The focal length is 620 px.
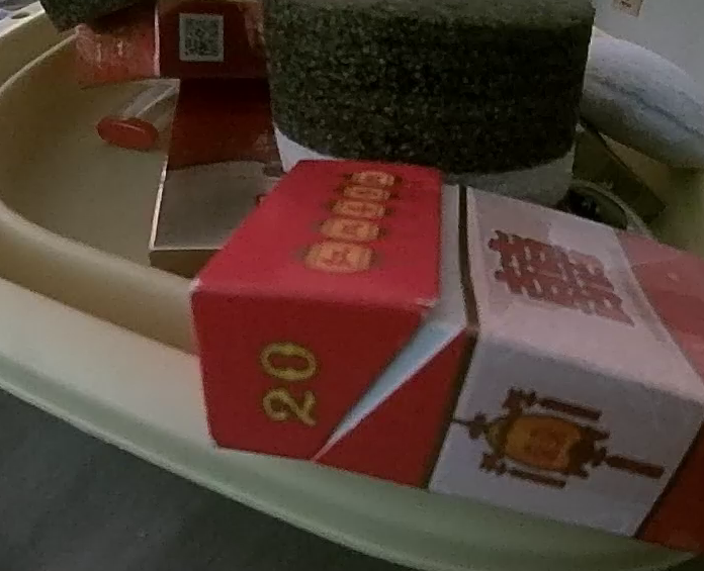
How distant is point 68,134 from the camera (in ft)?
0.592

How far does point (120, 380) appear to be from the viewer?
0.264 feet

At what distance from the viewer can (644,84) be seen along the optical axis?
0.171m

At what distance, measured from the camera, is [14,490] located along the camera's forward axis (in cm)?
10.4

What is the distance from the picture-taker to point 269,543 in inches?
4.38
